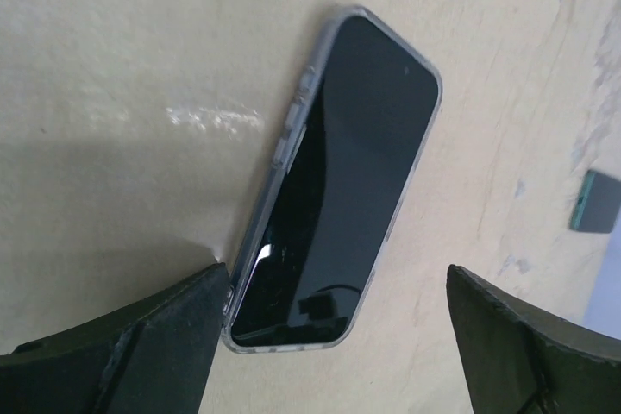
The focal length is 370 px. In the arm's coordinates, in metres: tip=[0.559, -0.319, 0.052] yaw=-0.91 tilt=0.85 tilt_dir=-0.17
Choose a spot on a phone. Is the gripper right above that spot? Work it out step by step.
Phone: pixel (365, 105)
Going straight down, the gripper lands at: (306, 253)
Offset right in the picture ≈ 0.029 m
Offset up in the picture ≈ 0.062 m
Picture right, in the arm's axes = (cos(yaw), sin(yaw)) = (cos(-0.91), sin(-0.91)) = (0.614, -0.790)
Picture up, in the arm's axes = (-sin(yaw), cos(yaw)) = (0.790, 0.614)
Move = offset right * picture right + offset up * picture up = 0.029 * (0.614, -0.790) + 0.062 * (0.790, 0.614) = (0.067, 0.015) m
New position = tip + move = (0.559, -0.319) + (0.067, 0.015) = (0.626, -0.304) m
Length of the move = sqrt(0.067^2 + 0.015^2) = 0.069 m
Lined up (within 0.02 m)? 0.069 >= 0.02, so no
